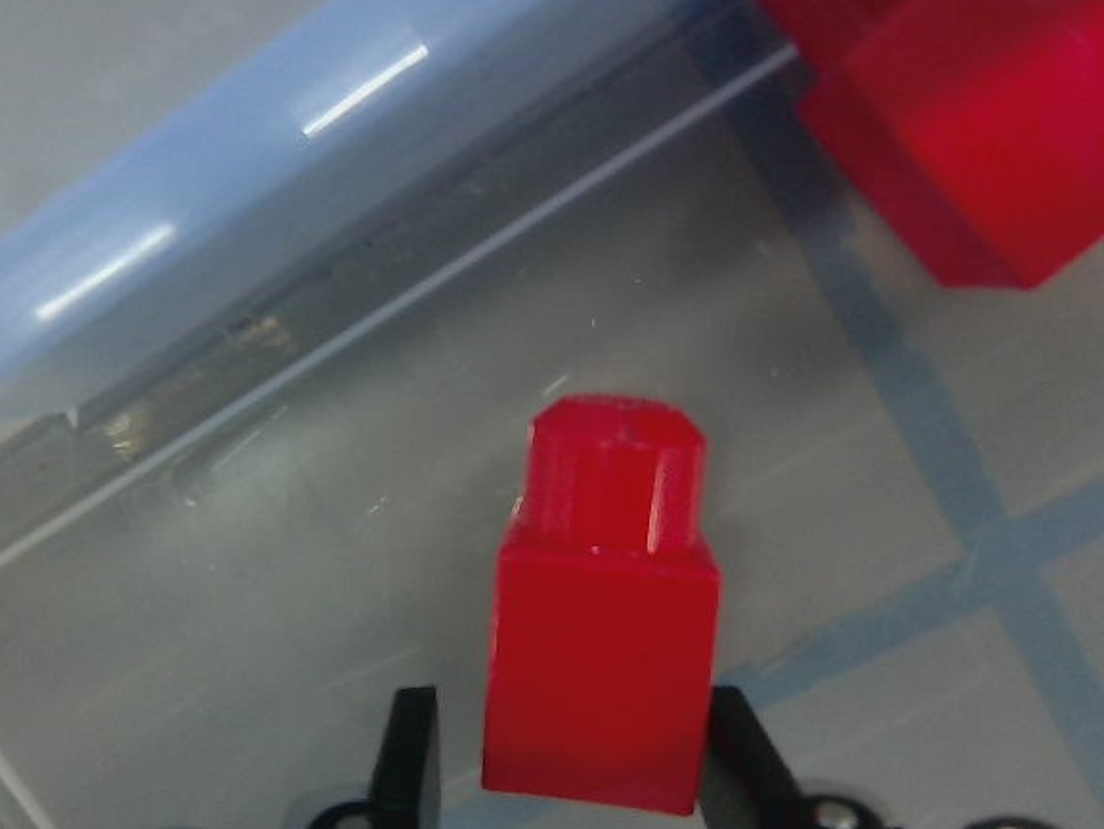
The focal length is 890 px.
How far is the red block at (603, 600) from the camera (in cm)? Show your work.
Actual span ≈ 2.9 cm
Edge pixels: (498, 591), (715, 611)
Span in pixels = √((715 - 498)² + (611 - 591)²) = 218 px
Depth = focal length · actual span / span in pixels = 890 · 2.9 / 218 = 11.8 cm
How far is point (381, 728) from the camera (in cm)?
16.9
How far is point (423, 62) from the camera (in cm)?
10.5
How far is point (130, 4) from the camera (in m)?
0.151
